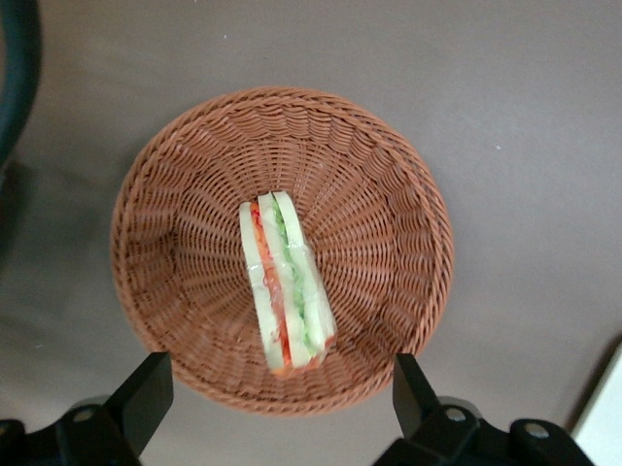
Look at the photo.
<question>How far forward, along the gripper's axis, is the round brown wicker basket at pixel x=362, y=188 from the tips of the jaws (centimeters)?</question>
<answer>19.3 cm.</answer>
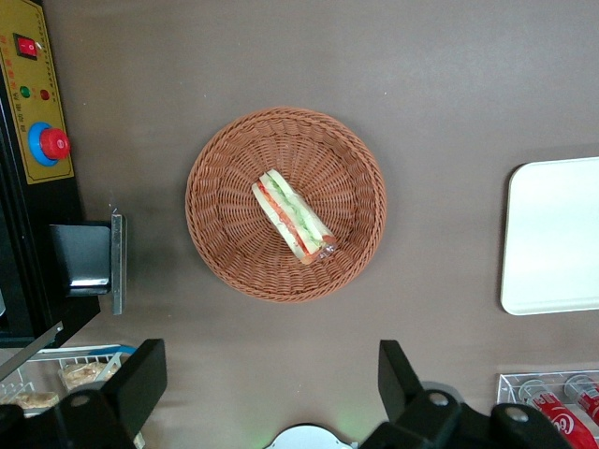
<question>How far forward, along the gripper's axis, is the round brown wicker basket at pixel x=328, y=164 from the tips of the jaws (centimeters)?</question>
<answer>40.5 cm.</answer>
